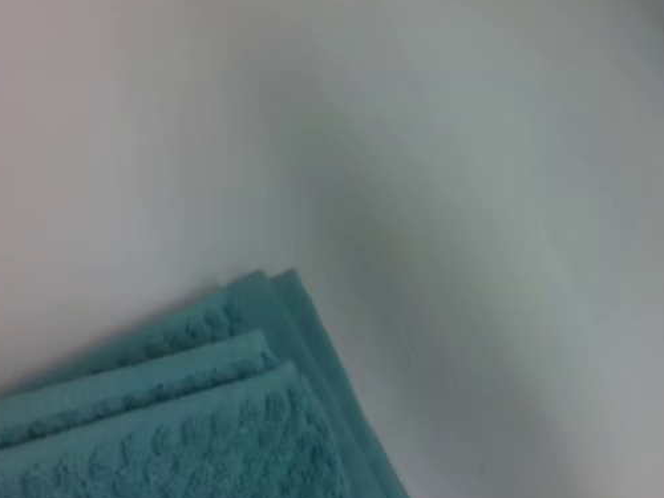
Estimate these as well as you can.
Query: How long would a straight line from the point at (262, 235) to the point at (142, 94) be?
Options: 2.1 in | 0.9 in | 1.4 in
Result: 2.1 in
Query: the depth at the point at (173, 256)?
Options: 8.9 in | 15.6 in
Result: 8.9 in
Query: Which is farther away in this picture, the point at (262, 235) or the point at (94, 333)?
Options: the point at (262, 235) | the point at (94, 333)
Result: the point at (262, 235)
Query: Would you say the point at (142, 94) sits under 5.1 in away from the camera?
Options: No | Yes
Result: No
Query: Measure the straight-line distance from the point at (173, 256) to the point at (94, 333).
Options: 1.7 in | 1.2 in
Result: 1.2 in
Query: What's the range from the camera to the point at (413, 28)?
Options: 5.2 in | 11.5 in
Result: 11.5 in
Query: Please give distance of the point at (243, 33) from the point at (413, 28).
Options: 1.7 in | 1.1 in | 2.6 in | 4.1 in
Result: 2.6 in
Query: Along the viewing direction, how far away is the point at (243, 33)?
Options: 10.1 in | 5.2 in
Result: 10.1 in
